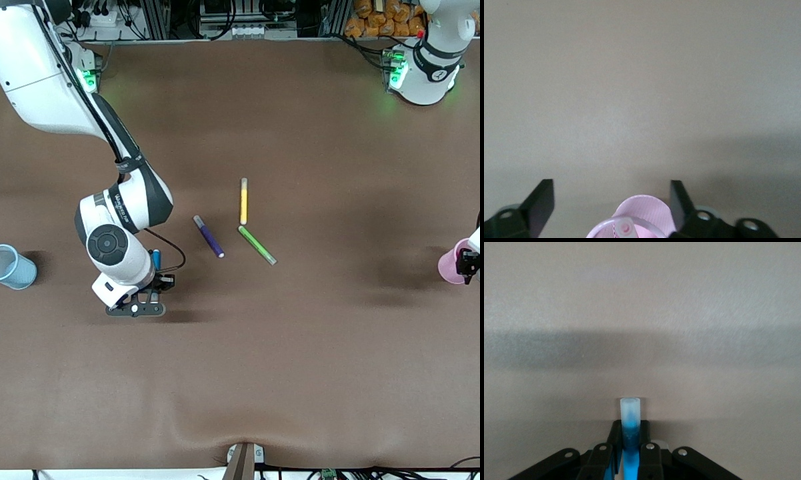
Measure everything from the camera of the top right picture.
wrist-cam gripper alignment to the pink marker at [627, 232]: Right by 1 cm, then down by 4 cm
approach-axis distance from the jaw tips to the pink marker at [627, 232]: 2 cm
